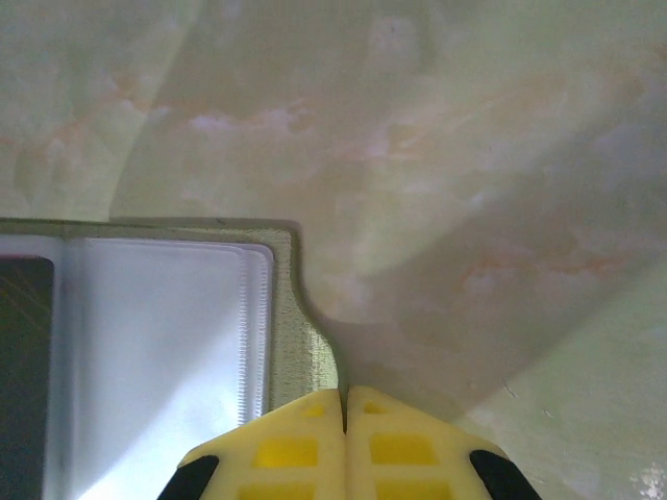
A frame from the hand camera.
Query: From where this photo was taken, how far away is the dark card at [21, 365]?
A: 13.6cm
B: 46.4cm
C: 25.1cm
Result: A
Query: What's the camera depth reading for the spot at [417, 345]?
A: 20.9cm
B: 10.5cm
C: 2.6cm
D: 5.2cm
Result: B
Query: The spot at [203, 116] or the spot at [608, 21]: which one is farther away from the camera?
A: the spot at [203, 116]
B: the spot at [608, 21]
Result: A
Query: Distance of the spot at [437, 67] from camera < 5cm?
A: No
B: Yes
Result: A
